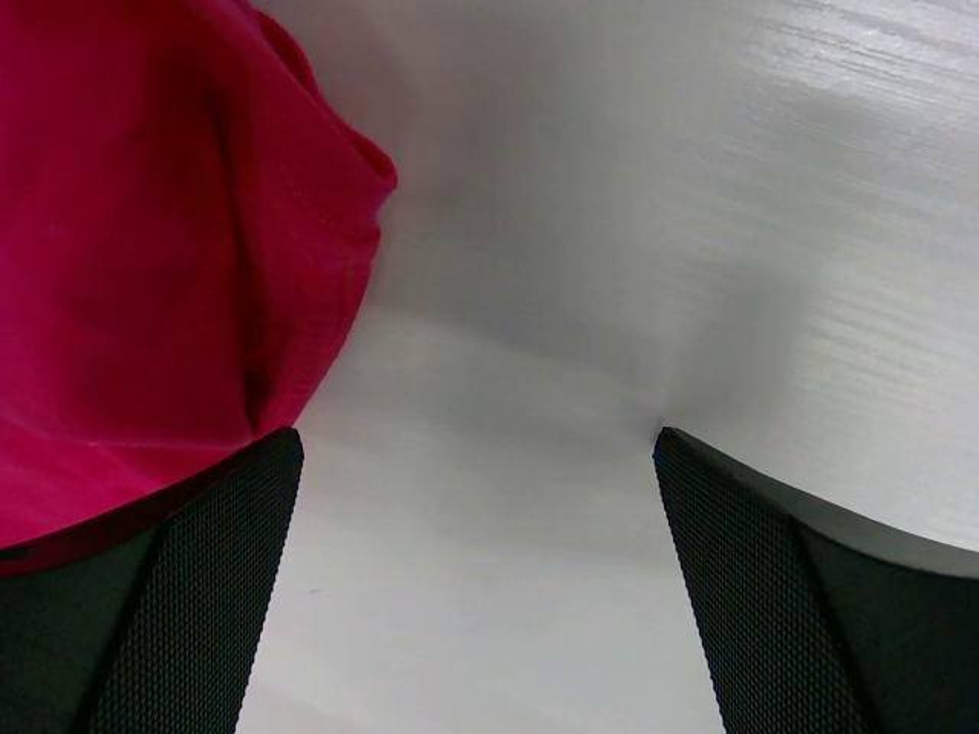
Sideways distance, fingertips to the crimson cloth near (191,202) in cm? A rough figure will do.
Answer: Roughly 6 centimeters to the left.
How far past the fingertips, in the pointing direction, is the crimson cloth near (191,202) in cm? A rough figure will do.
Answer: 3 centimeters in the pointing direction.
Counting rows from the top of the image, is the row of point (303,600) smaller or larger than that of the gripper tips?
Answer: The row number is larger for point (303,600).
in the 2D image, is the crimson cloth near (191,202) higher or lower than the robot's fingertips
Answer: In the 2D image, the crimson cloth near (191,202) appears higher than the robot's fingertips.
